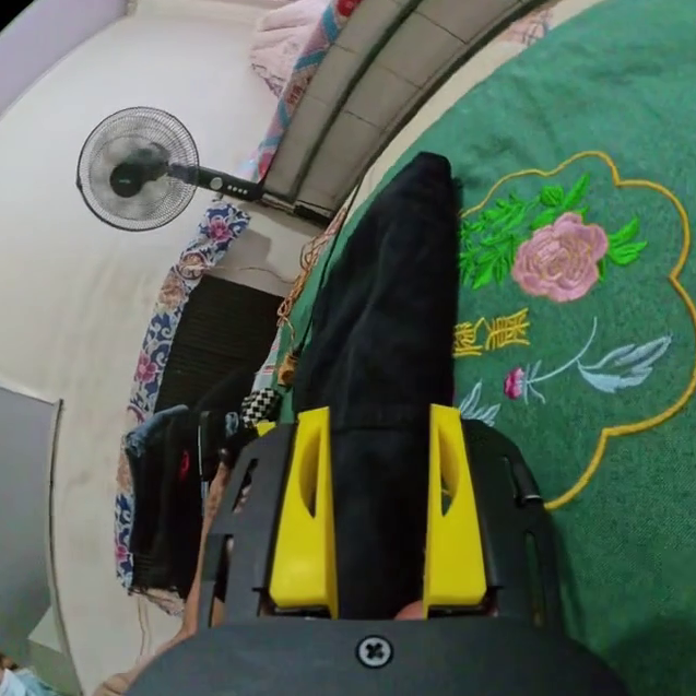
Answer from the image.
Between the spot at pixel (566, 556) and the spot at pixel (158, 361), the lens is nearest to the spot at pixel (566, 556).
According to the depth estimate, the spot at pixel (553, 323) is 14.8 cm from the camera.
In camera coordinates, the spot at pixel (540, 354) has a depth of 15.1 cm.
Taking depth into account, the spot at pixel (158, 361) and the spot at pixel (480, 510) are 138.8 cm apart.
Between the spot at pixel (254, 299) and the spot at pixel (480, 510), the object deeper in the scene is the spot at pixel (254, 299).
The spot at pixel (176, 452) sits 62.8 cm from the camera.
